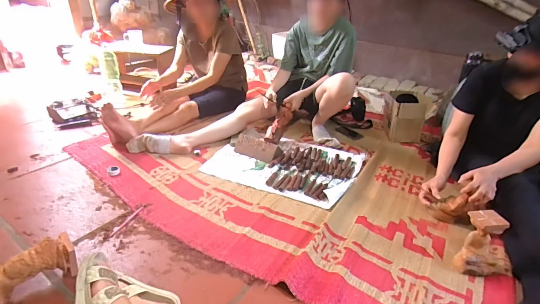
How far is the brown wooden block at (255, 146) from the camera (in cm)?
143.7
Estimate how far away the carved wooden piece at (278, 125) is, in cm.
152.9
